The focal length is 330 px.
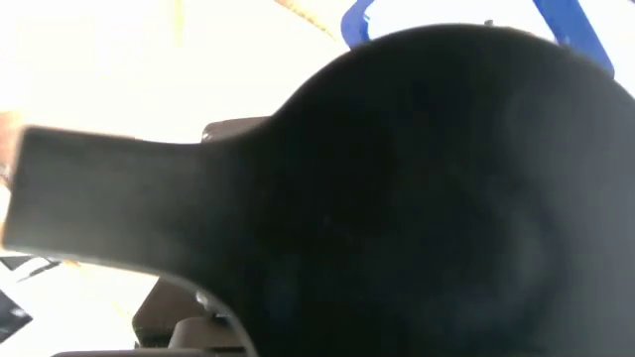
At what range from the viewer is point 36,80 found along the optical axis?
0.483 metres

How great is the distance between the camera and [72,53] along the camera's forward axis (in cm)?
45.8

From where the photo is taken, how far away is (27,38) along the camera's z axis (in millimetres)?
411

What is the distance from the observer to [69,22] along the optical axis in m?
0.419

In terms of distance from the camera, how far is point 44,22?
0.403 meters
